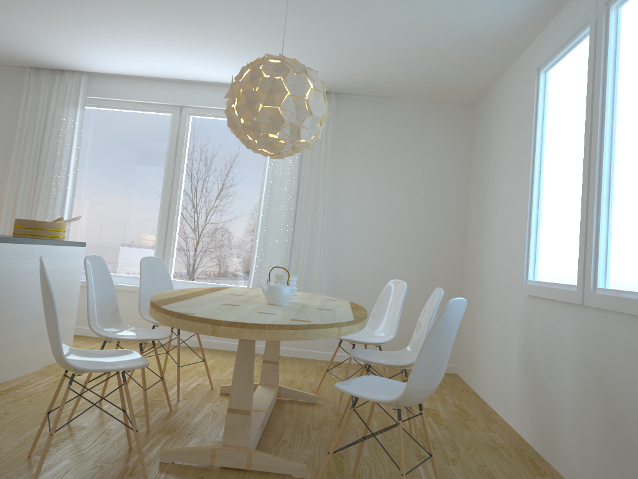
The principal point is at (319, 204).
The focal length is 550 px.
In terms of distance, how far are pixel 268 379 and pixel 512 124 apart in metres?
2.67

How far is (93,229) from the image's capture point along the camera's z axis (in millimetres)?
5792

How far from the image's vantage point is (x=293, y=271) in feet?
18.1

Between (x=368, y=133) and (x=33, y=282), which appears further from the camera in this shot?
(x=368, y=133)

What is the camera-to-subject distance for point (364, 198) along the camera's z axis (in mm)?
5633

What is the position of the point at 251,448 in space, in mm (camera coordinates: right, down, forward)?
(-323, 1163, 2637)

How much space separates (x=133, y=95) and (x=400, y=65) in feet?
9.46

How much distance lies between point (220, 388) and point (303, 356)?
1724 mm

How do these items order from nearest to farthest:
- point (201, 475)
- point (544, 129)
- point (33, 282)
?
point (201, 475)
point (544, 129)
point (33, 282)

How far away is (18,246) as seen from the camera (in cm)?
367

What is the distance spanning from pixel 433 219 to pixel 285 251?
1533mm

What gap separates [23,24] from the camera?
15.1 ft

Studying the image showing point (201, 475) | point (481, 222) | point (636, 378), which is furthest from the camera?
point (481, 222)

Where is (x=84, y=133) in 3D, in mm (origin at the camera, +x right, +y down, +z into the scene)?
(-2509, -757, 5897)

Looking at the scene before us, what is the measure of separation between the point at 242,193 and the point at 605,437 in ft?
13.4

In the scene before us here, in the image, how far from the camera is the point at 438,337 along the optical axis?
2183mm

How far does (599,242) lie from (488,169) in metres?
2.34

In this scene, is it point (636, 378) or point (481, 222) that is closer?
point (636, 378)

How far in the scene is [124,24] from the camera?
4.39m

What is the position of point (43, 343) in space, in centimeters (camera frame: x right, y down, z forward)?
(-205, 103, 410)

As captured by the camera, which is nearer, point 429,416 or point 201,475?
point 201,475

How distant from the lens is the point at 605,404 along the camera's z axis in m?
2.50

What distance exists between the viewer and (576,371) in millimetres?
2822
